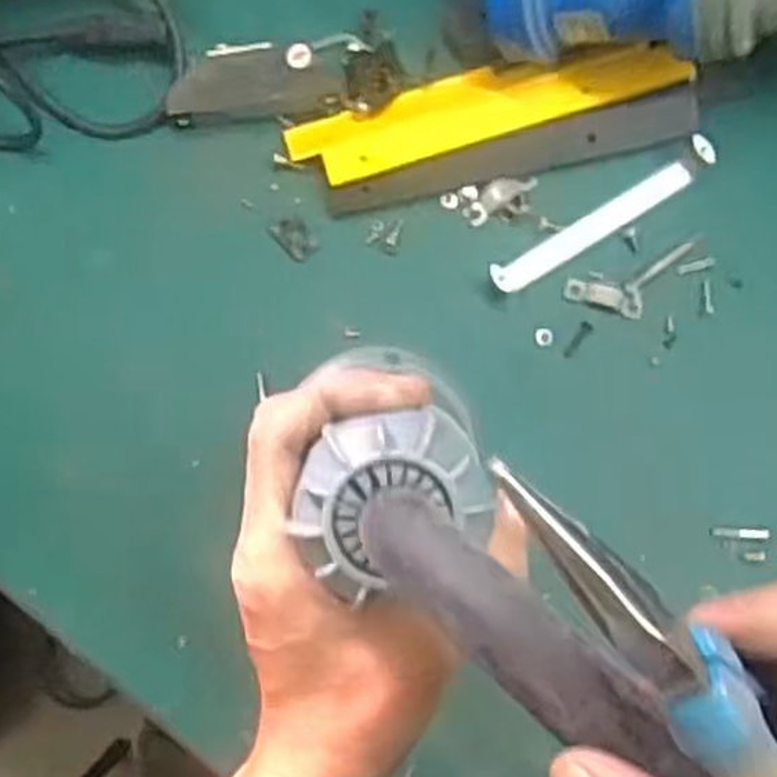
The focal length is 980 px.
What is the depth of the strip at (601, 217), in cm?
51.1
